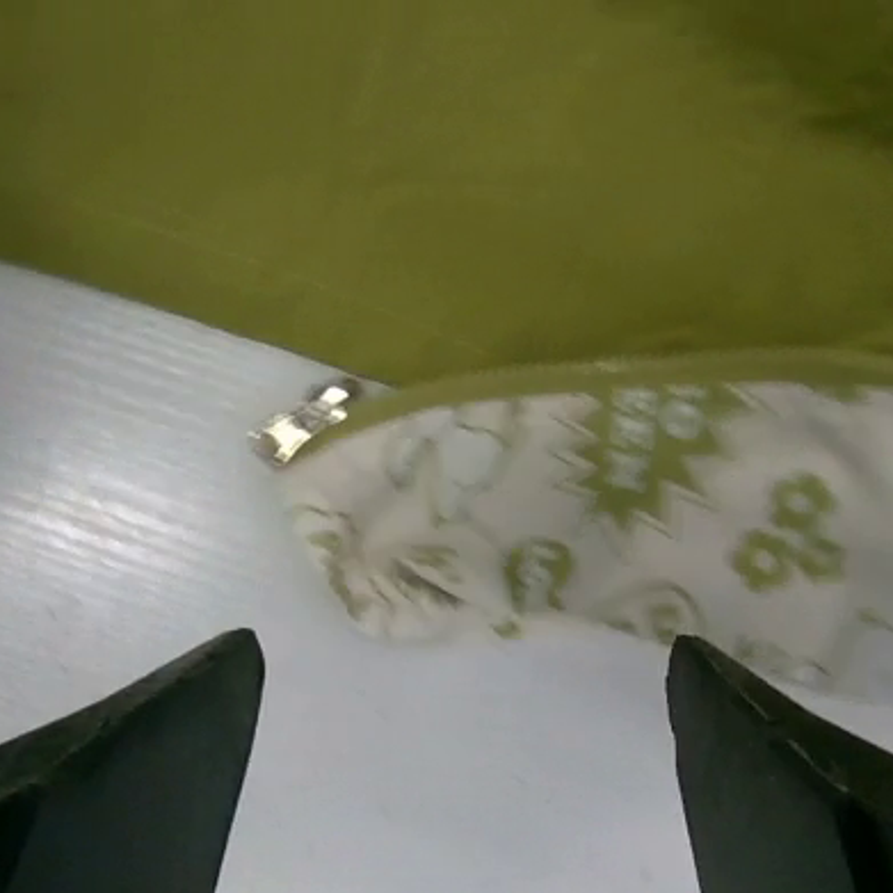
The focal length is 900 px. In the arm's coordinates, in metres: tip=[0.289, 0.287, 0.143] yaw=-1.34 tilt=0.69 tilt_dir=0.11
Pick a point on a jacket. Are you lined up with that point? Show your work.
Jacket: pixel (770, 515)
Spot straight below the gripper: (439, 525)
Gap right in the image ~ 0.090 m
Gap up in the image ~ 0.008 m
Image right, in the arm's axes = (cos(yaw), sin(yaw)) = (cos(-1.34), sin(-1.34)) = (0.229, -0.973)
Image up, in the arm's axes = (-sin(yaw), cos(yaw)) = (0.973, 0.229)
Move = gap right * image right + gap up * image up = 0.090 * (0.229, -0.973) + 0.008 * (0.973, 0.229) = (0.028, -0.086) m
New position = tip + move = (0.289, 0.287) + (0.028, -0.086) = (0.317, 0.201) m
Distance to move = sqrt(0.028**2 + (-0.086)**2) = 0.090 m
Lined up (within 0.02 m)? 0.090 >= 0.02, so no
